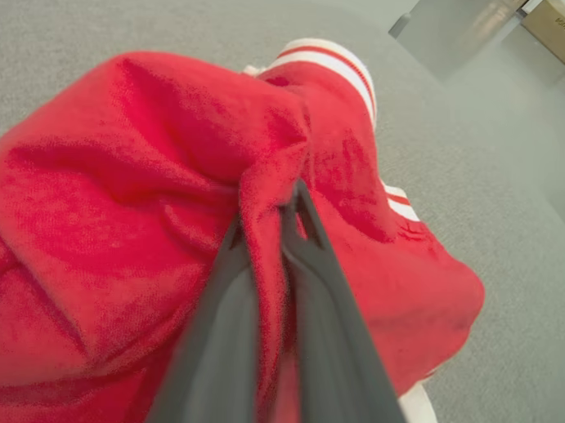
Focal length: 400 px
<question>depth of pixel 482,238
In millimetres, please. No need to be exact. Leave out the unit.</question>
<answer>331</answer>
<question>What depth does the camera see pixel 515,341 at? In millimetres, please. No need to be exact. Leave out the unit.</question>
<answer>286</answer>
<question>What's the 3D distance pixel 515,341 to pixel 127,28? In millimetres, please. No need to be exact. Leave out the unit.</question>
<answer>329</answer>
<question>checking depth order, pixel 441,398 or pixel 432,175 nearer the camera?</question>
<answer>pixel 441,398</answer>
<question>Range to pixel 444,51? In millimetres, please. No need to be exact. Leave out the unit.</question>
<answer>1802</answer>
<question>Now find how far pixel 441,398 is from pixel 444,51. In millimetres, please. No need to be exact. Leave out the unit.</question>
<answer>1905</answer>
